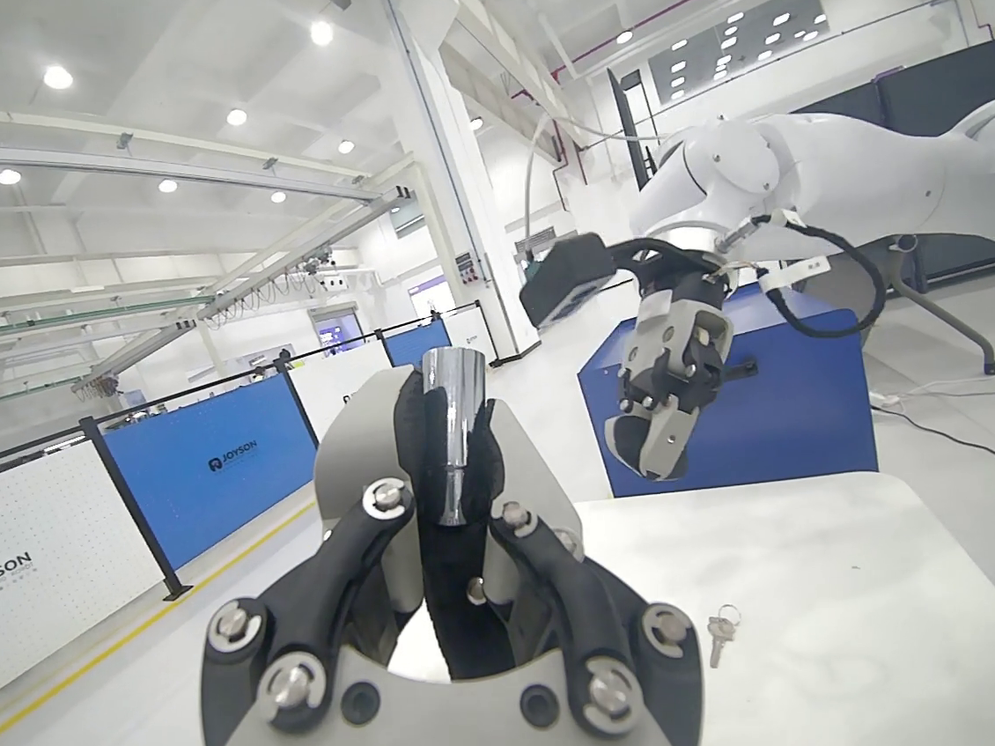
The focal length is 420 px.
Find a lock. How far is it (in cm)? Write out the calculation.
Pixel: (451, 430)
Endpoints: (453, 346), (453, 525)
Apparent size = 525 - 346 = 179 px
Real size: about 5.0 cm
Depth = focal length * real size / apparent size = 420 * 5.0 / 179 = 11.7 cm
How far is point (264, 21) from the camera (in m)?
4.059
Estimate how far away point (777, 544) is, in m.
0.488
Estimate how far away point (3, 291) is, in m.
4.322
